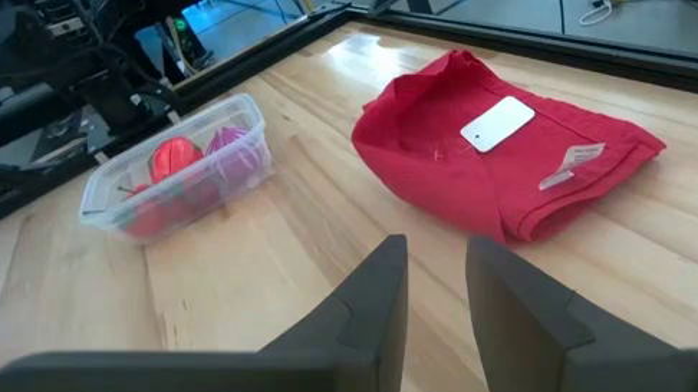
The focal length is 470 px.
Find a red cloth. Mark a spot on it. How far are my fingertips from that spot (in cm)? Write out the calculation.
Where the fingertips would meet: at (442, 249), depth ≈ 10.9 cm
Red cloth: at (470, 185), depth ≈ 29.1 cm
Forward = object depth − fingertip depth = 29.1 − 10.9 = 18.2 cm
Right of the fingertips ≈ 3.5 cm
Down from the fingertips ≈ -0.9 cm
Total distance = √(forward² + right² + down²) = √(18.2² + 3.5² + (-0.9)²) = 18.6 cm
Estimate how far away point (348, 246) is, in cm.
32.7
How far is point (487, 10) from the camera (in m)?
3.034
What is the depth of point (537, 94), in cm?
39.7
